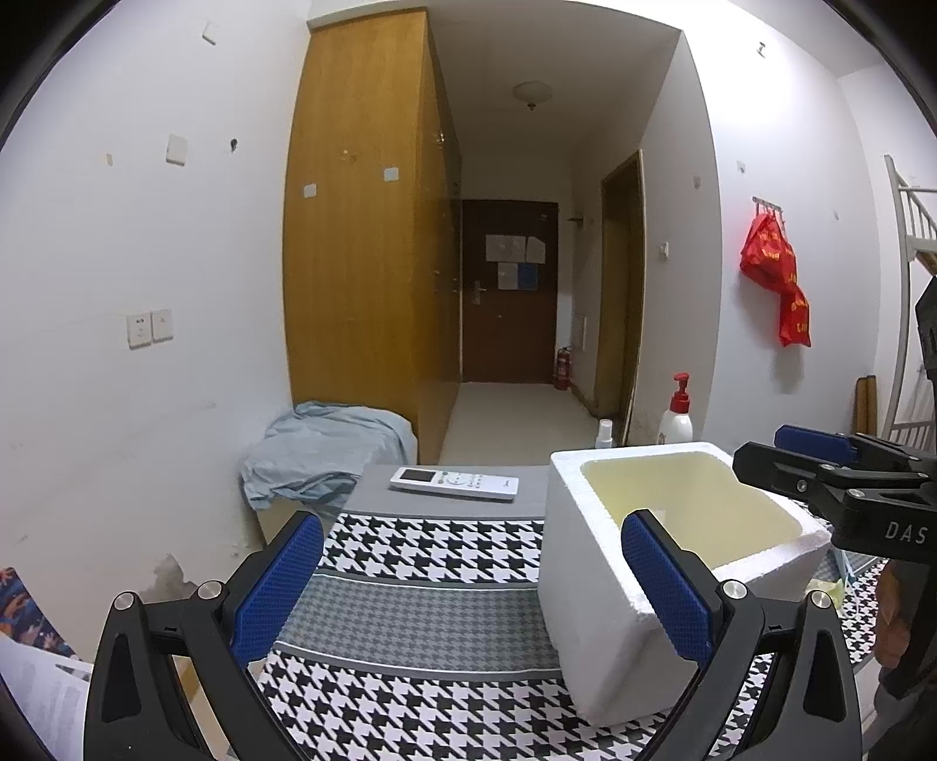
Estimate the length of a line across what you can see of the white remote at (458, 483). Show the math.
Real size ≈ 19.2 cm
Opposite edges: (391, 477), (517, 490)
Size in pixels = √((517 - 391)² + (490 - 477)²) = 127 px
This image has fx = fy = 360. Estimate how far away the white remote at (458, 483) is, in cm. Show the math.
Distance = focal length · real size / size in pixels = 360 · 19.2 / 127 = 54.4 cm
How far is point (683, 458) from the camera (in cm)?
28.6
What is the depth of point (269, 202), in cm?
111.9
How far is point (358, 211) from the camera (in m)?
1.243
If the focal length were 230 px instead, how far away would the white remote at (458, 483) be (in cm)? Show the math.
Distance = focal length · real size / size in pixels = 230 · 19.2 / 127 = 34.8 cm
